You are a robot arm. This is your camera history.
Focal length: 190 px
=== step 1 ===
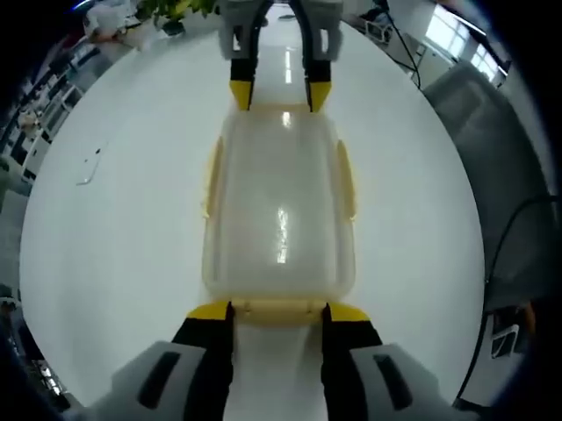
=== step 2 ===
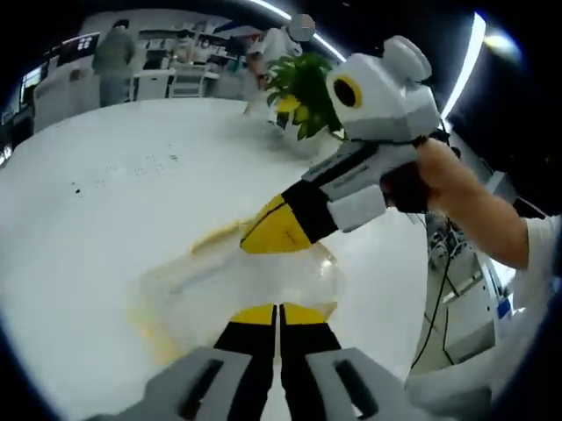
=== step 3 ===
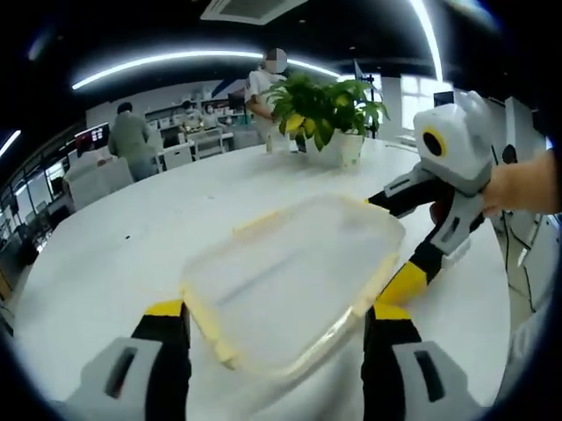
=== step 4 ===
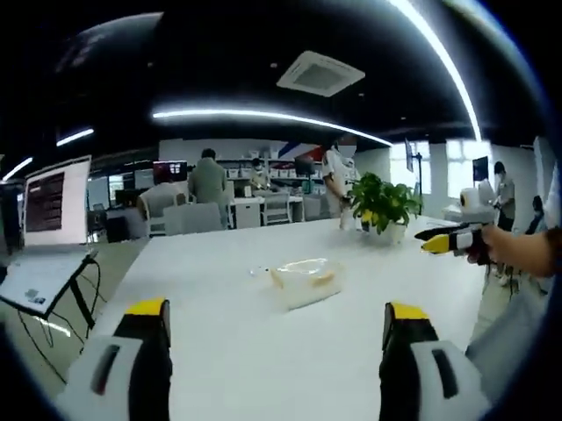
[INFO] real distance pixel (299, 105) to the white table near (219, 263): 149 inches
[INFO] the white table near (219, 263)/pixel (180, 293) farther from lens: the white table near (219, 263)
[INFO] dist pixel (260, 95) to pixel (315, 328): 143 inches
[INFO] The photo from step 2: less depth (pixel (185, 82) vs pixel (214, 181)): pixel (214, 181)
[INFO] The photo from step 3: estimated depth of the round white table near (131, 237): 11 inches
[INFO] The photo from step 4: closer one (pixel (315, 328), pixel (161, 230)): pixel (315, 328)
